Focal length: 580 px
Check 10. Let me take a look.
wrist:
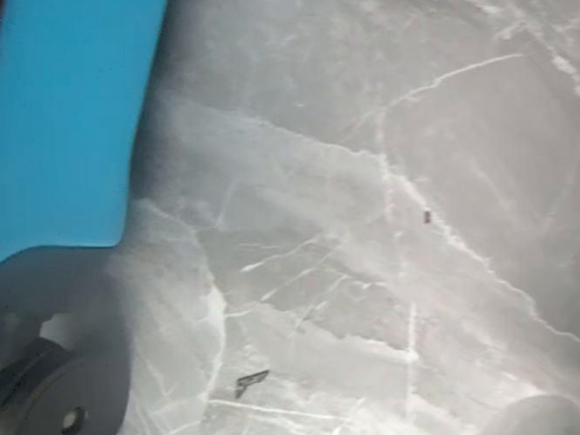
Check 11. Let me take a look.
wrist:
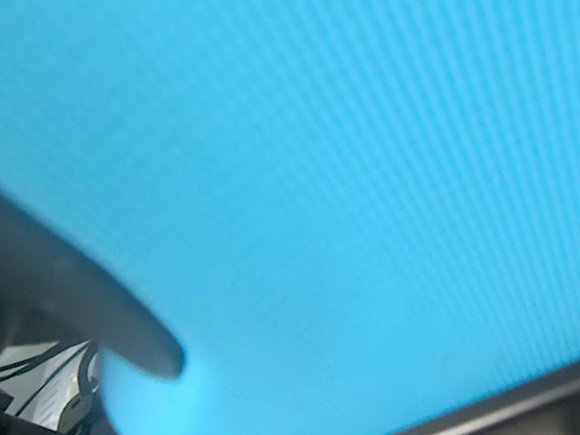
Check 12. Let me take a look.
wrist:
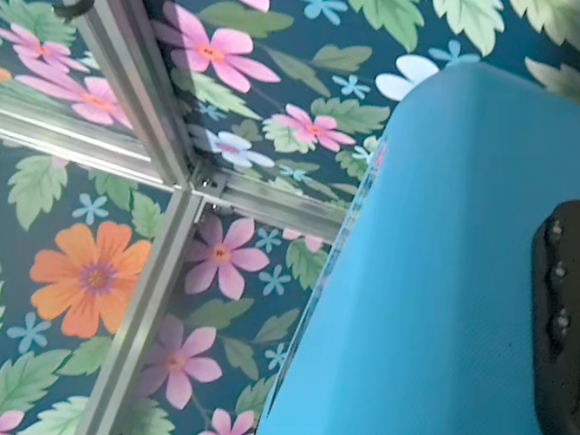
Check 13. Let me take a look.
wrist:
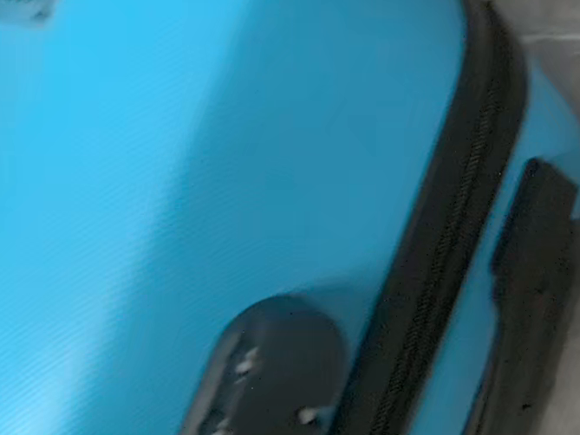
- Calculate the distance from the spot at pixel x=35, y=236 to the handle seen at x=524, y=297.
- Just about 141 millimeters.
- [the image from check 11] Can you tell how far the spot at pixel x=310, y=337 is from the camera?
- 68 millimeters.
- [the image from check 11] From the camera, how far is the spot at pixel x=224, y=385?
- Its depth is about 75 millimeters.
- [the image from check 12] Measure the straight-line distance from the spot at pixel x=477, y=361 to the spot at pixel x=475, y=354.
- I'd say 2 millimeters.
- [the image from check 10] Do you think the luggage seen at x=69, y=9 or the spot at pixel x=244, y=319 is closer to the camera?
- The luggage seen at x=69, y=9 is closer to the camera.
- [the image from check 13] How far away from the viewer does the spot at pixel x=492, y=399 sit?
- Approximately 205 millimeters.
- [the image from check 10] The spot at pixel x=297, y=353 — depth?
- The spot at pixel x=297, y=353 sits about 297 millimeters away.
